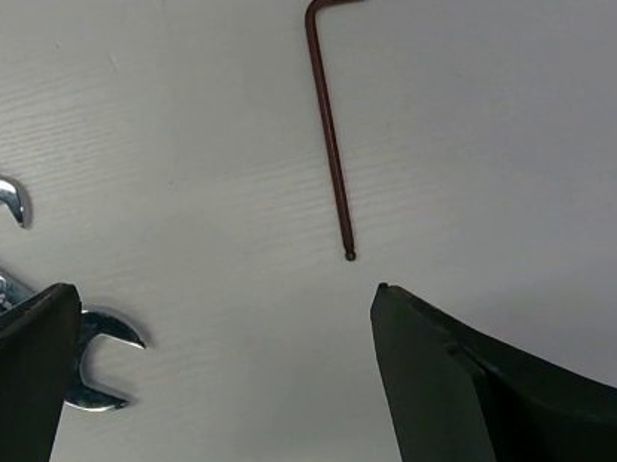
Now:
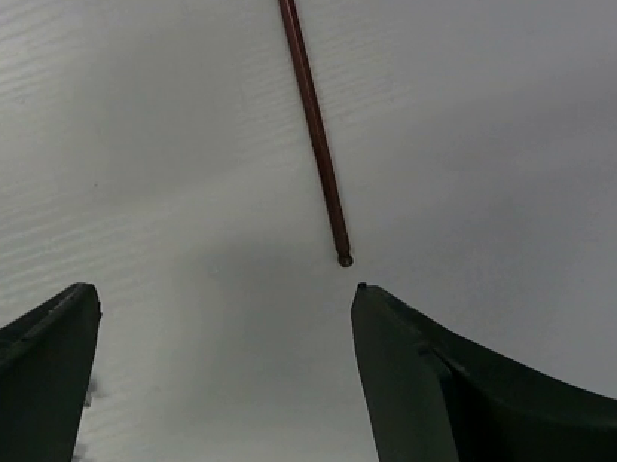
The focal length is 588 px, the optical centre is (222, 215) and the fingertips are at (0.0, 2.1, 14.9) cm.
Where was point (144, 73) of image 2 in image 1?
[214, 108]
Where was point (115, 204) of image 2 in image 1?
[181, 197]
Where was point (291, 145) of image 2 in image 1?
[314, 167]
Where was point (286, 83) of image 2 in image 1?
[314, 124]
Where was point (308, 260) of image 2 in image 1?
[321, 253]
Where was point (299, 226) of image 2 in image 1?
[316, 226]
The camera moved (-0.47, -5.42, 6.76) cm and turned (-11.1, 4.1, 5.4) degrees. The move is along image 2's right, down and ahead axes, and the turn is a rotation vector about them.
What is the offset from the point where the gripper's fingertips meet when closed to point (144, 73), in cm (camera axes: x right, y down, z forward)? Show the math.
In image 1: (214, 108)
Lens distortion: small
Corrected for the turn = (214, 108) rotated by (11.1, -4.1, -5.4) degrees = (154, -13)
Shift in y = -13 - 73 = -86 px
Pixels from centre = -13 - 215 = -228 px
Depth = (focal length × move down - pixels from centre × move ahead) / shift = (588 × (-5.42) - (-228) × 6.76) / (-86) = (-3186.96 - (-1541.28)) / (-86) = -1645.68 / (-86) = 19.1 cm
Right of the camera = (x - centre x) × depth / focal length = (144 - 222) × 19.1 / 588 = -2.5 cm
Down from the camera = (y - centre y) × depth / focal length = (73 - 215) × 19.1 / 588 = -4.6 cm
From the fingertips = (right, down, depth) - fingertips = (-2.5, -4.6, 19.1) - (0.0, 2.1, 14.9) = (-2.5, -6.7, 4.2) cm
Would the fingertips close on that exact spot? no
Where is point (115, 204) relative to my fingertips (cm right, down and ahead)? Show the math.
In image 1: (181, 197)
Lens distortion: small
Corrected for the turn = (181, 197) rotated by (11.1, -4.1, -5.4) degrees = (130, 87)
Shift in y = 87 - 204 = -117 px
Pixels from centre = 87 - 215 = -128 px
Depth = (focal length × move down - pixels from centre × move ahead) / shift = (588 × (-5.42) - (-128) × 6.76) / (-117) = (-3186.96 - (-865.28)) / (-117) = -2321.68 / (-117) = 19.8 cm
Right of the camera = (x - centre x) × depth / focal length = (115 - 222) × 19.8 / 588 = -3.6 cm
Down from the camera = (y - centre y) × depth / focal length = (204 - 215) × 19.8 / 588 = -0.4 cm
From the fingertips = (right, down, depth) - fingertips = (-3.6, -0.4, 19.8) - (0.0, 2.1, 14.9) = (-3.6, -2.5, 4.9) cm
Would the fingertips close on that exact spot? no
